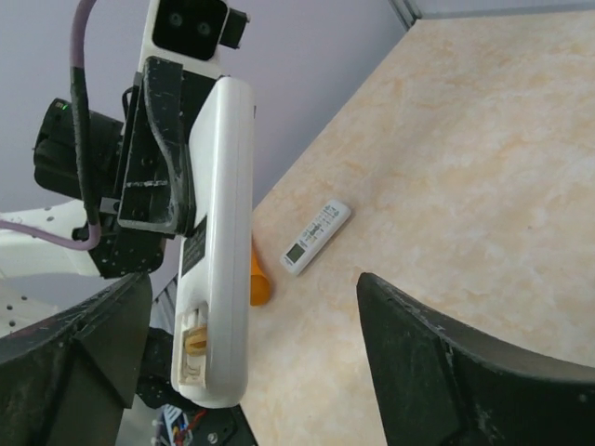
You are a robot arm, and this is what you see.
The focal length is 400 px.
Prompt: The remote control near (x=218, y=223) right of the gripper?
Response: no

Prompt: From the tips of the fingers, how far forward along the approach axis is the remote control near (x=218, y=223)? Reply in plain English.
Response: Depth-wise, along the approach, the remote control near (x=218, y=223) lies in front of the fingers by 16 millimeters.

